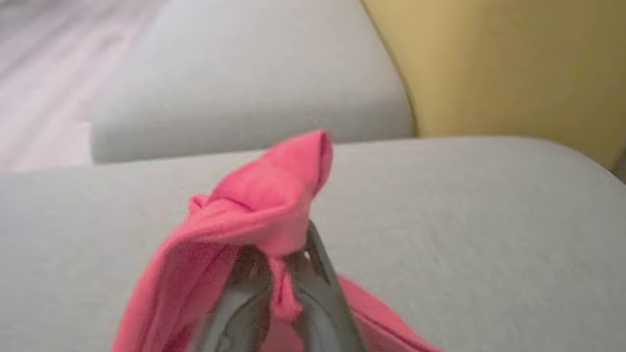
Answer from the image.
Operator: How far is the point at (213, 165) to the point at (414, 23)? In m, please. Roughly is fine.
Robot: 0.43
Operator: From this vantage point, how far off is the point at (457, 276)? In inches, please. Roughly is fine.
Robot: 12
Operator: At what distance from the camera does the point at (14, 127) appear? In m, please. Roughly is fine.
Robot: 1.26
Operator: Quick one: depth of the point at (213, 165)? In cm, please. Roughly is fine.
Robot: 45
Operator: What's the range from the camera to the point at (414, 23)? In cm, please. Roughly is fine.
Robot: 66
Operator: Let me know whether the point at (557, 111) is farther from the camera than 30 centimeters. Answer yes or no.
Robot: yes
